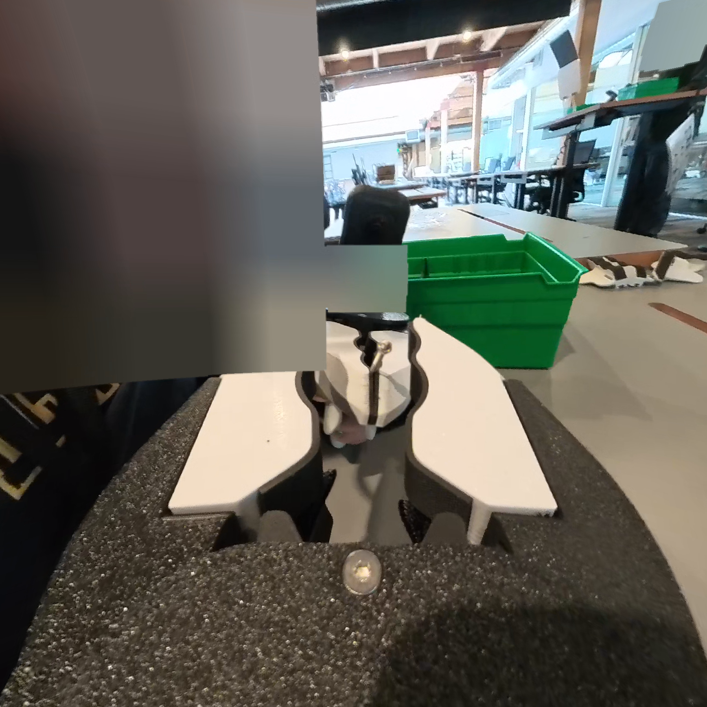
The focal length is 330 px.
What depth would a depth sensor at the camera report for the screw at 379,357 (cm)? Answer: 16.2
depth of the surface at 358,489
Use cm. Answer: 23.3
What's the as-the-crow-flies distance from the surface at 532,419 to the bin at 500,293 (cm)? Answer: 24.4
